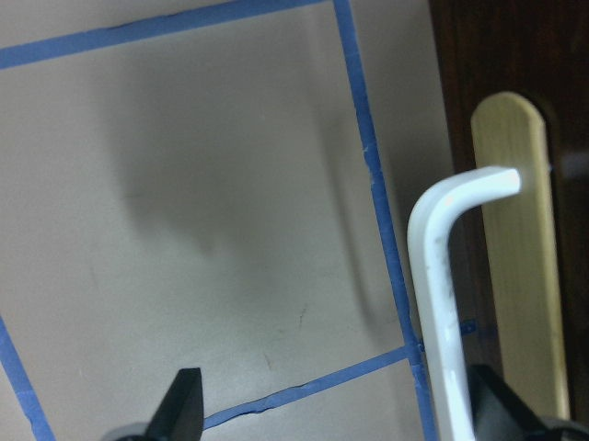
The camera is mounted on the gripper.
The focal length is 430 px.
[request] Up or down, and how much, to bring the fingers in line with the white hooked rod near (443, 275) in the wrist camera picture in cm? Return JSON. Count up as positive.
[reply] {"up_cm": 3.4}
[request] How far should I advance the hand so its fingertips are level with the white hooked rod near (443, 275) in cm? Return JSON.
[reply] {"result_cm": 2.0}
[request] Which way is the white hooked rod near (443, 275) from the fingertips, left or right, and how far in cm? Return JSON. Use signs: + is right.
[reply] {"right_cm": 4.8}
